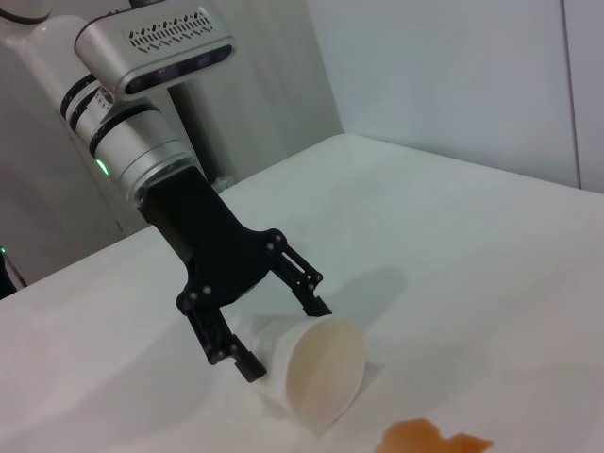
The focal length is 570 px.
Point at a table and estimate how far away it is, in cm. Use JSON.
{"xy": [454, 246], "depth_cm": 54.2}
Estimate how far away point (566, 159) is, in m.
0.57
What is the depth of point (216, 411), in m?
0.44
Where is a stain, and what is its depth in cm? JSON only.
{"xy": [433, 437], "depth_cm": 36.3}
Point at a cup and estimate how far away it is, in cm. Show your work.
Location: (316, 373)
Edge pixels: (298, 317), (298, 424)
Size in pixels = 424 - 317 = 107 px
Real size ~ 6.9 cm
Distance = focal length * real size / size in pixels = 570 * 6.9 / 107 = 36.8 cm
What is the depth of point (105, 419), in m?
0.47
